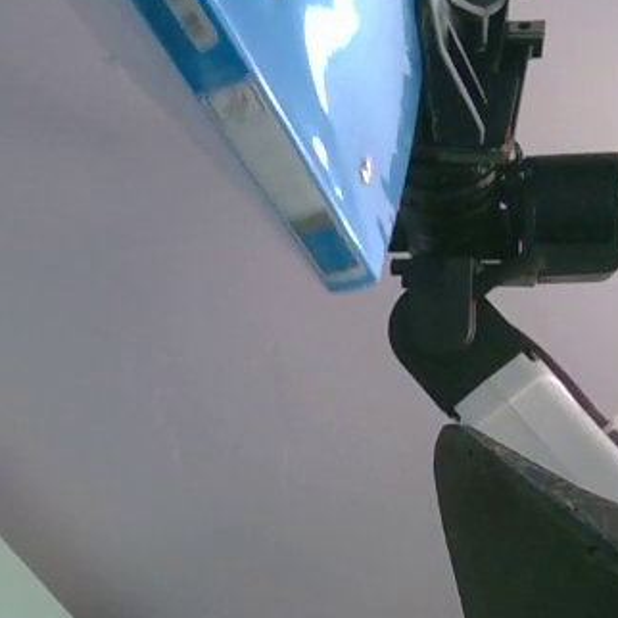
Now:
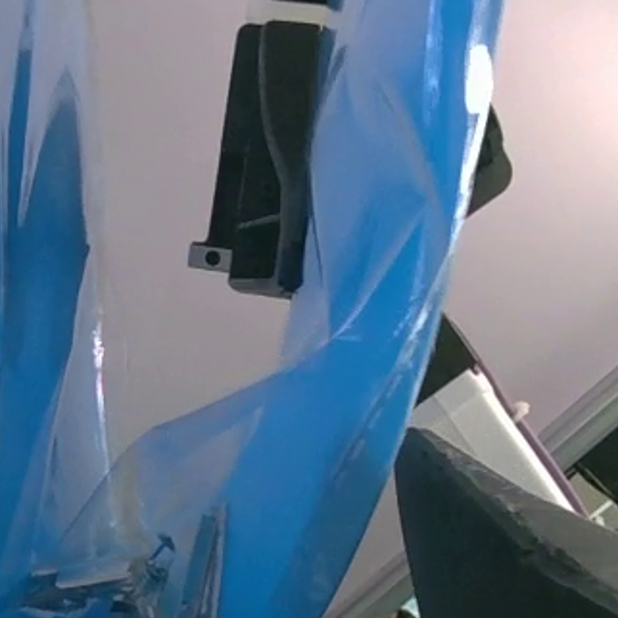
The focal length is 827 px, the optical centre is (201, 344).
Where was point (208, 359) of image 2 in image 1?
[363, 474]
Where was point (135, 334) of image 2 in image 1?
[293, 439]
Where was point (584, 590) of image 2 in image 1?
on the gripper
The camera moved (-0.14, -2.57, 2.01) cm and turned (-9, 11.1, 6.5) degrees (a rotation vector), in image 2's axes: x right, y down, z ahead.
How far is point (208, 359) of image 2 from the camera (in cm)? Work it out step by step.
Match in image 1: (363, 474)
Lens distortion: small
Without the rotation = (363, 474) rotated by (9, -11.1, -6.5) degrees = (206, 332)
Shift in y = 332 - 359 = -27 px
Pixels from centre = 332 - 344 = -12 px
Depth = (focal length · move down - pixels from centre · move ahead) / shift = (827 · (-2.57) - (-12) · 2.01) / (-27) = (-2125.39 - (-24.12)) / (-27) = -2101.27 / (-27) = 77.8 cm
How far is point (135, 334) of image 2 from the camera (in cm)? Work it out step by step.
Match in image 1: (293, 439)
Lens distortion: small
Without the rotation = (293, 439) rotated by (9, -11.1, -6.5) degrees = (135, 307)
Shift in y = 307 - 334 = -27 px
Pixels from centre = 307 - 344 = -37 px
Depth = (focal length · move down - pixels from centre · move ahead) / shift = (827 · (-2.57) - (-37) · 2.01) / (-27) = (-2125.39 - (-74.37)) / (-27) = -2051.02 / (-27) = 76.0 cm
